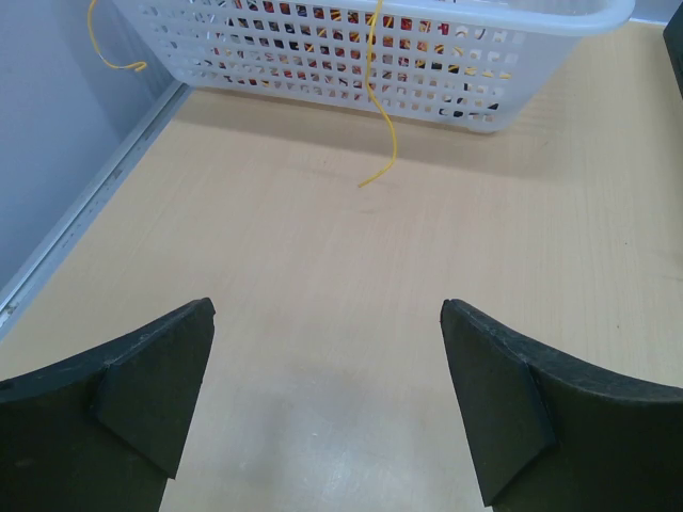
Which side would I find the basket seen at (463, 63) on relative to my fingers, left or right?
A) right
B) left
A)
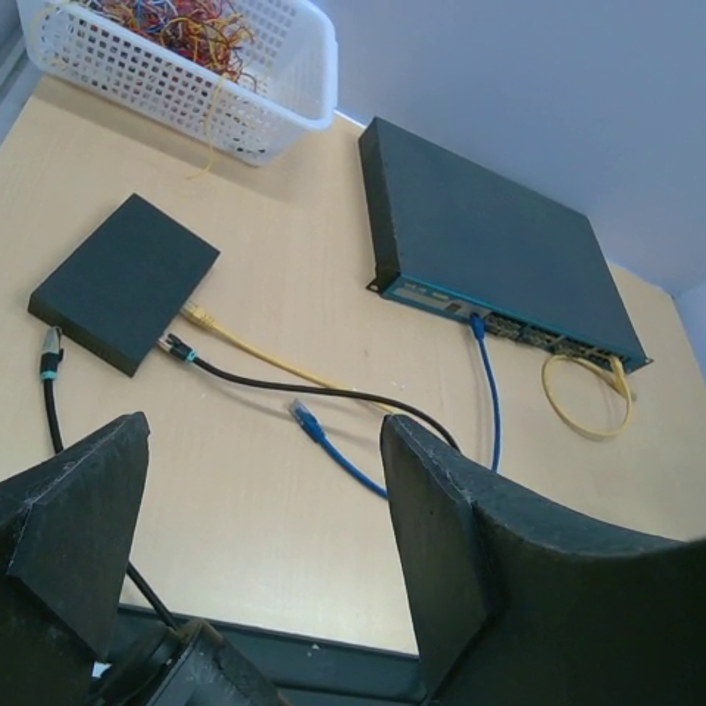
Which side would I find the small black box seen at (115, 294) on relative to my fingers, left or right?
A) right
B) left
B)
